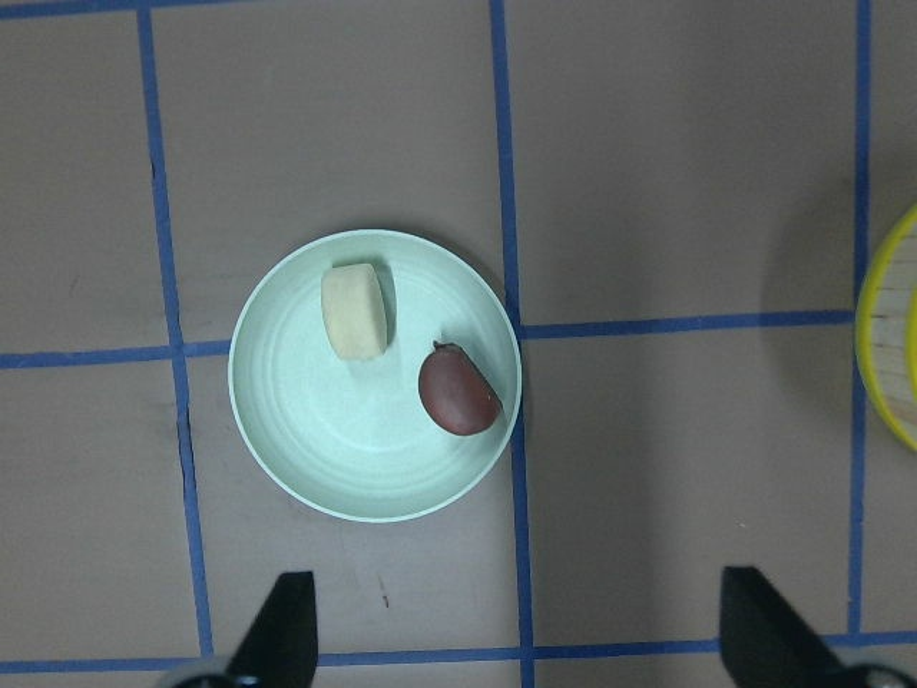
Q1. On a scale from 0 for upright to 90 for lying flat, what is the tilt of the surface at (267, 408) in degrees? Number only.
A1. 54

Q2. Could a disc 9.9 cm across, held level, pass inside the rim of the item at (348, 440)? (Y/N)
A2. Y

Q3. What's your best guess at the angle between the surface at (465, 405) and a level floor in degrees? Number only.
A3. 4

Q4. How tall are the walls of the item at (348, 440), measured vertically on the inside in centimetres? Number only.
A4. 2.3

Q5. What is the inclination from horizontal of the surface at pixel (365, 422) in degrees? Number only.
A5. 1

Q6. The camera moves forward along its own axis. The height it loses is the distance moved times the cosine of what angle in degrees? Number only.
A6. 7

